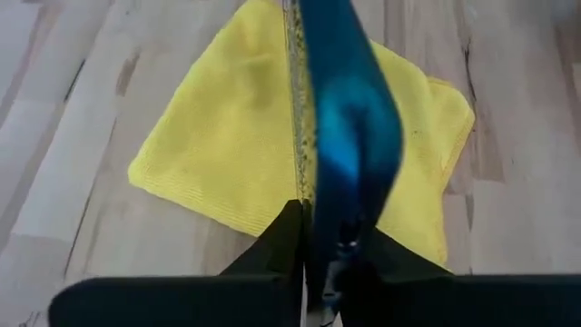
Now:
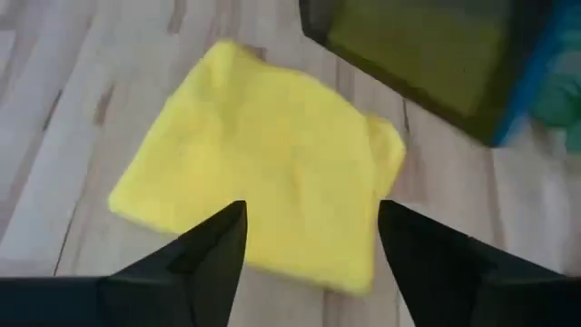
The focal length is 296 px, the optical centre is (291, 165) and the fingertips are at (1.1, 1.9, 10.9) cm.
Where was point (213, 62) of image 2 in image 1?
[243, 20]
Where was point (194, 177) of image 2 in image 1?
[222, 146]
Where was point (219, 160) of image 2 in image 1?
[250, 127]
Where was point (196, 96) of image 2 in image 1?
[223, 56]
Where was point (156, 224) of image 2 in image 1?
[180, 197]
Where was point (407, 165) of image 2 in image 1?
[475, 134]
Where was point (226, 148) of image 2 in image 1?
[258, 114]
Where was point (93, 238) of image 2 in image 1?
[112, 215]
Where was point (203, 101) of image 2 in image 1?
[232, 61]
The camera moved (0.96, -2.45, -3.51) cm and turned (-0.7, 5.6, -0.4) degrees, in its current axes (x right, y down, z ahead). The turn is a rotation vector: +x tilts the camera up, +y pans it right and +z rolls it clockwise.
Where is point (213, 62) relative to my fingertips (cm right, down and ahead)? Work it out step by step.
In image 1: (243, 20)
Lens distortion: small
Without the rotation = (243, 20) rotated by (0.7, -5.6, 0.4) degrees = (213, 12)
Disparity in y = 12 - 62 = -50 px
Pixels from centre = 12 - 165 = -153 px
Depth = (focal length * move down - pixels from centre * move ahead) / disparity = (296 * (-2.45) - (-153) * (-3.51)) / (-50) = (-725.2 - 537.03) / (-50) = -1262.23 / (-50) = 25.2 cm
Right of the camera = (x - centre x) * depth / focal length = (213 - 291) * 25.2 / 296 = -6.6 cm
Down from the camera = (y - centre y) * depth / focal length = (62 - 165) * 25.2 / 296 = -8.8 cm
From the fingertips = (right, down, depth) - fingertips = (-6.6, -8.8, 25.2) - (1.1, 1.9, 10.9) = (-7.7, -10.7, 14.3) cm
Would closing now pinch that exact spot? no
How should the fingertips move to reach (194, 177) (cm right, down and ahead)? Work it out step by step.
In image 1: (222, 146)
Lens distortion: small
Without the rotation = (222, 146) rotated by (0.7, -5.6, 0.4) degrees = (191, 141)
Disparity in y = 141 - 177 = -36 px
Pixels from centre = 141 - 165 = -24 px
Depth = (focal length * move down - pixels from centre * move ahead) / disparity = (296 * (-2.45) - (-24) * (-3.51)) / (-36) = (-725.2 - 84.24) / (-36) = -809.44 / (-36) = 22.5 cm
Right of the camera = (x - centre x) * depth / focal length = (194 - 291) * 22.5 / 296 = -7.4 cm
Down from the camera = (y - centre y) * depth / focal length = (177 - 165) * 22.5 / 296 = 0.9 cm
From the fingertips = (right, down, depth) - fingertips = (-7.4, 0.9, 22.5) - (1.1, 1.9, 10.9) = (-8.5, -1.0, 11.6) cm
Would closing now pinch that exact spot? no
